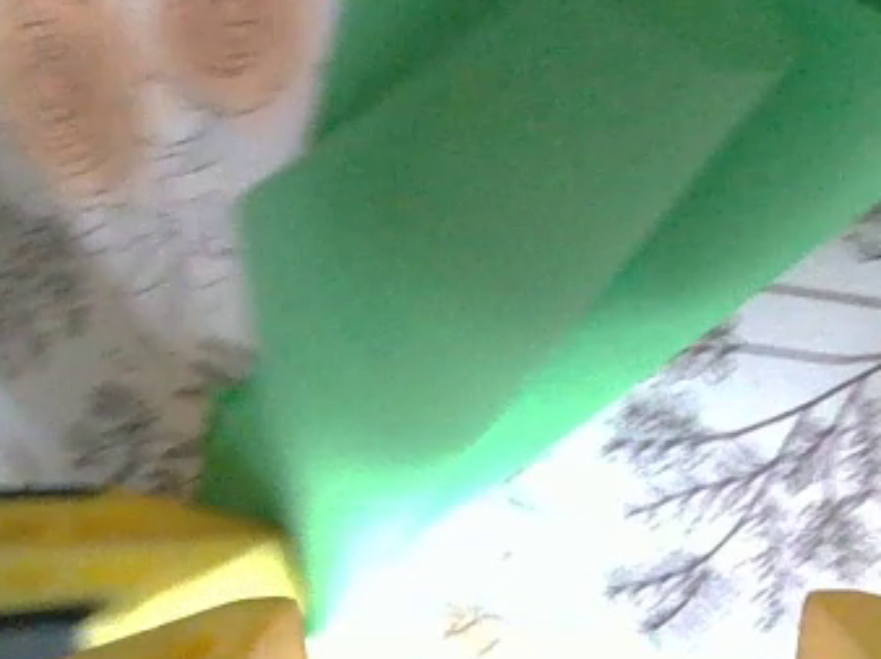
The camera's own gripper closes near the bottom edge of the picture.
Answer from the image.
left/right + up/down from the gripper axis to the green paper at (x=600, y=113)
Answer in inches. Right 0.2 in, then up 1.4 in
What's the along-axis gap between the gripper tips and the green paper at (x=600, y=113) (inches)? Approximately 1.8 in
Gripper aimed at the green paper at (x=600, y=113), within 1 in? No
